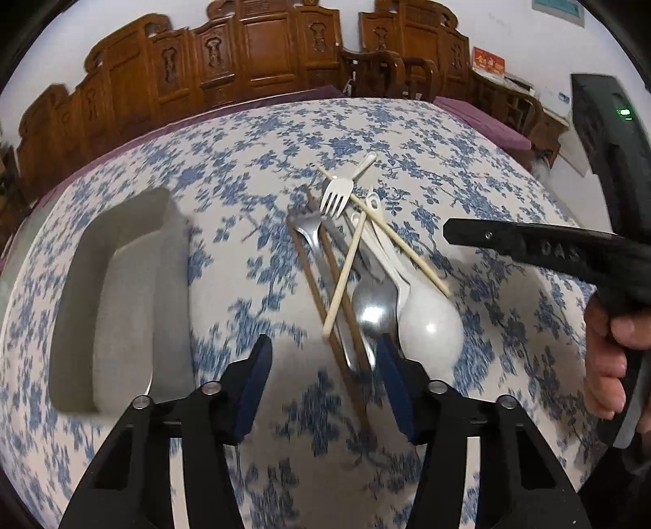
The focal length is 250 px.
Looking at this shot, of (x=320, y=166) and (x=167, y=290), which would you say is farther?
(x=320, y=166)

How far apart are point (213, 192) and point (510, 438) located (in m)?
0.330

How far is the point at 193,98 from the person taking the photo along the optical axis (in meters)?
0.811

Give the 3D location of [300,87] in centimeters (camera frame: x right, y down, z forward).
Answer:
(-11.5, -87.4, 91.2)

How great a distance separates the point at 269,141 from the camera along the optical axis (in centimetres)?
35.0

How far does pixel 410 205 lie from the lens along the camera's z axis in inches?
9.96

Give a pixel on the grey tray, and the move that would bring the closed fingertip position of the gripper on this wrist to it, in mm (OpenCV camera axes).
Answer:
(121, 293), offset (-202, -18, 58)

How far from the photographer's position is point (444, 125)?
0.422 m

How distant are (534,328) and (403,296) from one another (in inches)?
5.51

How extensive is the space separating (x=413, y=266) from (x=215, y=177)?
0.270 meters

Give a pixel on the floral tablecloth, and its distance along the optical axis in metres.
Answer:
(508, 346), 0.158 metres

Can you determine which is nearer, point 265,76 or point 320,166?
point 320,166

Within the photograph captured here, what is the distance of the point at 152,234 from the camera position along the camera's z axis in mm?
231

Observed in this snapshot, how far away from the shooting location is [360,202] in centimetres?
24.4

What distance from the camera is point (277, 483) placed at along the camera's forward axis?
0.369 ft

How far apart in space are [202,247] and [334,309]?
14.2 centimetres

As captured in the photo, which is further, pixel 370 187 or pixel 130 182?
pixel 130 182

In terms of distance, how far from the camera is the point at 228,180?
28.6cm

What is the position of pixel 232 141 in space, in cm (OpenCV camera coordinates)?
(-15.7, -23.1, 36.2)
